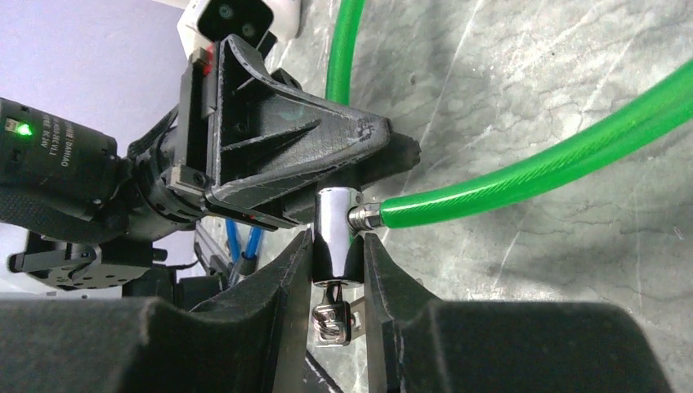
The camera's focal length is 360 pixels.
Is the lock cylinder at (331, 214) or point (301, 320) the nearer one?
Answer: point (301, 320)
Find the distance between the key at (331, 322) and the camera. Give it in mm. Number only.
Answer: 126
Depth check: which is nearer the camera, point (359, 188) or point (220, 304)?
Answer: point (220, 304)
Find the distance between point (336, 304) and the camera. Give it in mm. Number only.
Answer: 128
From where the camera sits, does point (537, 304) lie nearer than point (471, 80)?
Answer: Yes.
Please tell me the depth of point (478, 146) as seen from the camera. Give it in mm. Number only.
Answer: 171
